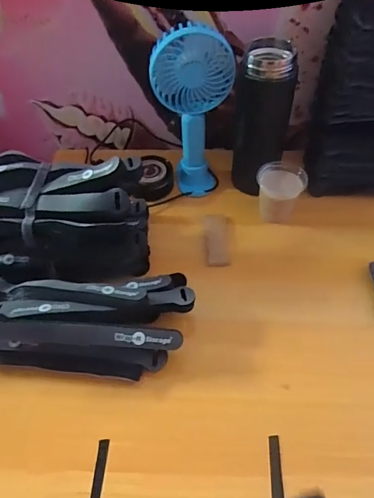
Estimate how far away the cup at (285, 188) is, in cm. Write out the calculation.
Opposite edges: (282, 161), (282, 223)
Actual size ~ 8.8 cm
Size in the image = 223 - 161 = 62 px
Focal length ~ 390 px
Depth = focal length * actual size / size in the image = 390 * 8.8 / 62 = 55.4 cm
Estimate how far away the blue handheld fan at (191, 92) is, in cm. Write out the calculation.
Opposite edges: (191, 23), (191, 196)
Actual size ~ 23.1 cm
Size in the image = 196 - 23 = 173 px
Depth = focal length * actual size / size in the image = 390 * 23.1 / 173 = 52.1 cm
